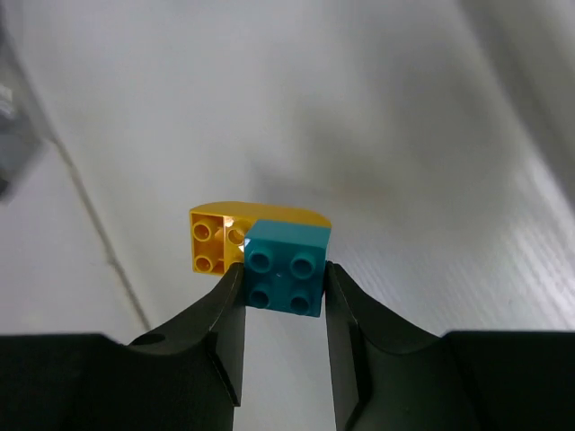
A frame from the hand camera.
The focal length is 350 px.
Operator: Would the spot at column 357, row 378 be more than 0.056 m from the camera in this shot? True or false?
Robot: True
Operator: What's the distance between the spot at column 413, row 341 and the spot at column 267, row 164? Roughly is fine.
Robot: 0.18 m
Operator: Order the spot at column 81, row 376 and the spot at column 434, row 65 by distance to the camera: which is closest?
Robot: The spot at column 81, row 376
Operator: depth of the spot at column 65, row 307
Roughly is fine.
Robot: 0.36 m
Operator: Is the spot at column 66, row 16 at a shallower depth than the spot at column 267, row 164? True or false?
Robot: False
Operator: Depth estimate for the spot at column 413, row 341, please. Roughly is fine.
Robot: 0.07 m
